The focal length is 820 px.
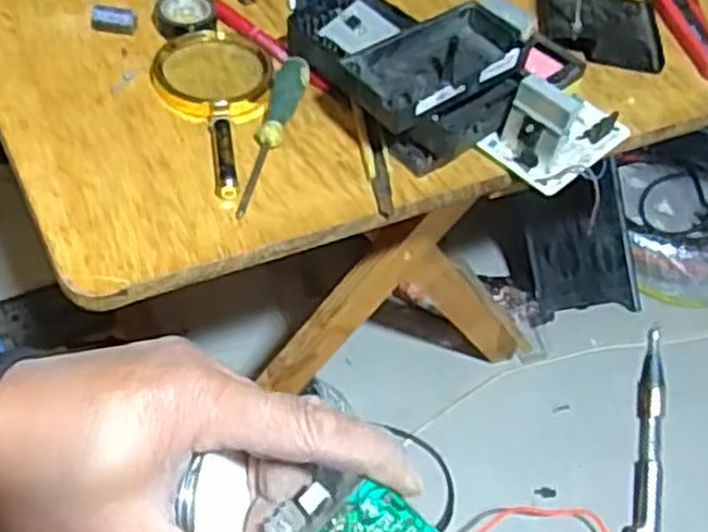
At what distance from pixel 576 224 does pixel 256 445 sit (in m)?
0.983

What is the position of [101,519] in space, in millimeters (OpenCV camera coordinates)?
(-79, 79, 248)

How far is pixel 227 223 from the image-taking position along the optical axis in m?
0.545

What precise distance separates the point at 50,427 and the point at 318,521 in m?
0.096

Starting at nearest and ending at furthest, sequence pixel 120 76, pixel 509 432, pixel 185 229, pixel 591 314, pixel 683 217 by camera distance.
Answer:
1. pixel 185 229
2. pixel 120 76
3. pixel 509 432
4. pixel 591 314
5. pixel 683 217

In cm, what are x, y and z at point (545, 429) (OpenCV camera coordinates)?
(26.1, 22.3, 111.4)

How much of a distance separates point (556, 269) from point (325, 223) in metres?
0.681

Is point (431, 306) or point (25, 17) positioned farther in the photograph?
point (431, 306)

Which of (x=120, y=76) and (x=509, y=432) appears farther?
(x=509, y=432)

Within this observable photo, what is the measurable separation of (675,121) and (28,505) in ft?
1.905

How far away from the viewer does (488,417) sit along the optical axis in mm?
1110

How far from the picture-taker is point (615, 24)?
0.727 metres

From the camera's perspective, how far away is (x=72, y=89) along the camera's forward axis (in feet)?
2.001

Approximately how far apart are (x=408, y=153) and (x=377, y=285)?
23.7 cm

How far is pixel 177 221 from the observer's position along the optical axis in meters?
0.538

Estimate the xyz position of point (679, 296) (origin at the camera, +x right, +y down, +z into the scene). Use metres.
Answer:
(0.493, 0.048, 1.263)

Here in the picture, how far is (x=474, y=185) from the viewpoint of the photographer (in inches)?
23.59

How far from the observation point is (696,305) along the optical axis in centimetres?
126.2

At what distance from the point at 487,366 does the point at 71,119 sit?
2.403 ft

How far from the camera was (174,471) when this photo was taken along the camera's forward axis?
10.38 inches

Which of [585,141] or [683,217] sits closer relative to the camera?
[585,141]

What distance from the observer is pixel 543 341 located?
1188mm

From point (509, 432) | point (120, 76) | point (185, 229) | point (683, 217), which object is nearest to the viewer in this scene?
point (185, 229)
